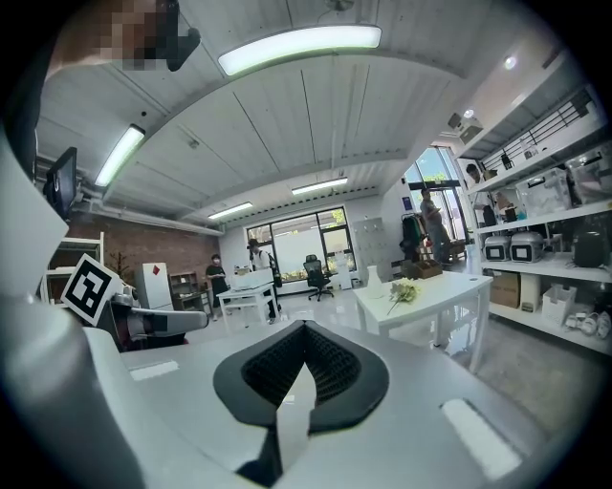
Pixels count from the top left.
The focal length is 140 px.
1. Camera distance of point (342, 292), in feet? Answer in JSON.
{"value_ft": 12.0}
2. whats closer to the camera the flowers seen at (404, 292) or point (364, 145)
Answer in JSON.
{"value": "flowers seen at (404, 292)"}
3. Is point (276, 140) less than 8.5 ft from the camera? Answer in JSON.
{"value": true}
